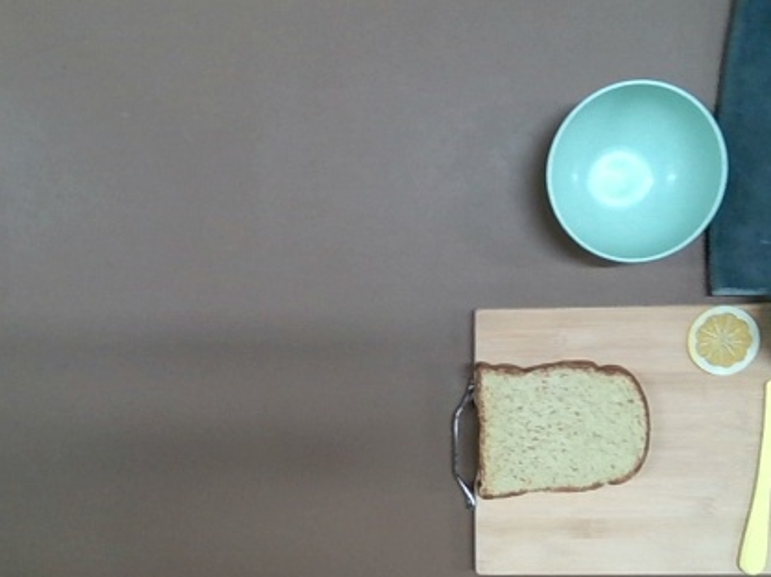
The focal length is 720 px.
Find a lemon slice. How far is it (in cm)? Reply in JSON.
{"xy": [725, 334], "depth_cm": 58.8}
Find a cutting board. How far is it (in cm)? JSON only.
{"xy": [672, 520], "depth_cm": 61.8}
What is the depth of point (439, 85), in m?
0.576
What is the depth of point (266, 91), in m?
0.582
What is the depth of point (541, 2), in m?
0.563
